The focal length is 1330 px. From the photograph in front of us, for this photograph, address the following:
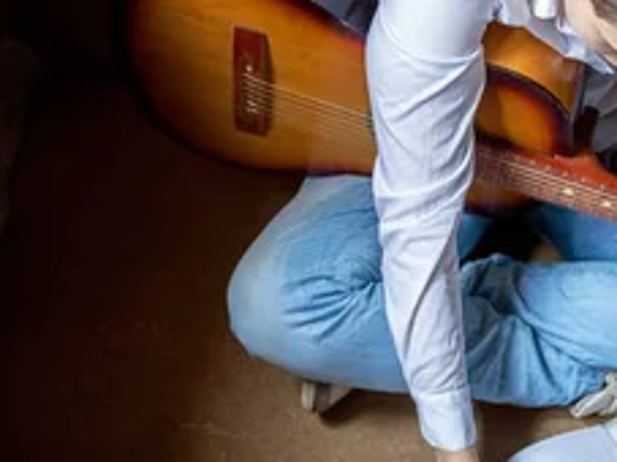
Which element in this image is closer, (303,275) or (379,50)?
(379,50)

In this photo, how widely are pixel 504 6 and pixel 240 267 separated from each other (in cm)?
42

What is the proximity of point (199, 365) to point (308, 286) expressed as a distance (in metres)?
0.21

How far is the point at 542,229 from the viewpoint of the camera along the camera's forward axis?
149 cm

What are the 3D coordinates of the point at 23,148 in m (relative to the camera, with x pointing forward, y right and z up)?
(1.68, -0.35, 0.10)

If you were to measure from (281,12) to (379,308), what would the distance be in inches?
12.0

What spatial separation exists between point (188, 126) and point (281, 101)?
13cm

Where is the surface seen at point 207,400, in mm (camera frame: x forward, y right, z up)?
(1429, -105, -181)

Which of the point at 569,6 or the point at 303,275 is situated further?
the point at 303,275

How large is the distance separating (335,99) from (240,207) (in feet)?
1.14

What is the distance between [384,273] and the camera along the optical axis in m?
1.21

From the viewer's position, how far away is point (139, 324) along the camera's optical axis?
1497 mm

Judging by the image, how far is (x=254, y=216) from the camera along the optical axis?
160cm

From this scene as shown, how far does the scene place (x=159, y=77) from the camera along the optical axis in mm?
1371

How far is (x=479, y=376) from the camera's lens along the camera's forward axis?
4.44ft

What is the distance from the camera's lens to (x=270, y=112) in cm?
135

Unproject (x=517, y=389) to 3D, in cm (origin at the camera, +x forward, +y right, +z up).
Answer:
(137, 22, -17)

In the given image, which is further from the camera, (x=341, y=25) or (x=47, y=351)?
(x=47, y=351)

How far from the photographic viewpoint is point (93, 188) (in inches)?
64.3

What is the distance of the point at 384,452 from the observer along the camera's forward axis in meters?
1.38

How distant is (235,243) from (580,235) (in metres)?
0.41
